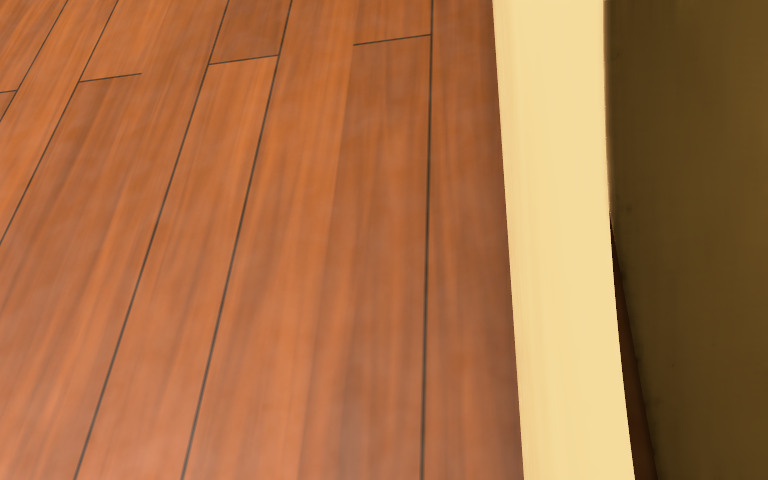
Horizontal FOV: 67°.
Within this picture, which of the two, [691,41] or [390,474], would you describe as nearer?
[691,41]

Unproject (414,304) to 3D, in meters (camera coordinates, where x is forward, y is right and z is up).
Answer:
(0.622, 0.033, -0.069)

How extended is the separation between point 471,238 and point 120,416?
16.86 inches

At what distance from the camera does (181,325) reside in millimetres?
669

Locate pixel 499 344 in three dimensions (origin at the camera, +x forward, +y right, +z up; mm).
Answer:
(578, 115, -104)

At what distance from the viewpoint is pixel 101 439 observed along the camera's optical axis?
0.61 metres

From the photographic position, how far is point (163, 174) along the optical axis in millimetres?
811

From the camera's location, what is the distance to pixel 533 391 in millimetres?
104

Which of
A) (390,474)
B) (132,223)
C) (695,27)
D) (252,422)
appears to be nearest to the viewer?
(695,27)

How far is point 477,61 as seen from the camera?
2.632ft

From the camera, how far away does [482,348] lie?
0.58 m

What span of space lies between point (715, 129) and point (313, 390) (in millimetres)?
434

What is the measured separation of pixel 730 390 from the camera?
0.31 m

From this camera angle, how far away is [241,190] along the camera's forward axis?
2.506 ft

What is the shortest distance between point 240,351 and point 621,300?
403mm

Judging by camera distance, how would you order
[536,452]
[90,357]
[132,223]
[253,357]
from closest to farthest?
1. [536,452]
2. [253,357]
3. [90,357]
4. [132,223]

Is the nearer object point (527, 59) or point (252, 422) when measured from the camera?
point (527, 59)

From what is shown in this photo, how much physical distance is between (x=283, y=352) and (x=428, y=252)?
194 mm

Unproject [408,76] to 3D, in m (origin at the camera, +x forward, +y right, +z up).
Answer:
(0.815, 0.034, 0.230)

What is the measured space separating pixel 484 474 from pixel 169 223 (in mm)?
500

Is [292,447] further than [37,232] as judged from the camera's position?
No

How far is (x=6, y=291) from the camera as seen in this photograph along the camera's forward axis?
2.474 feet

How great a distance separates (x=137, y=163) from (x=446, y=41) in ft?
1.57
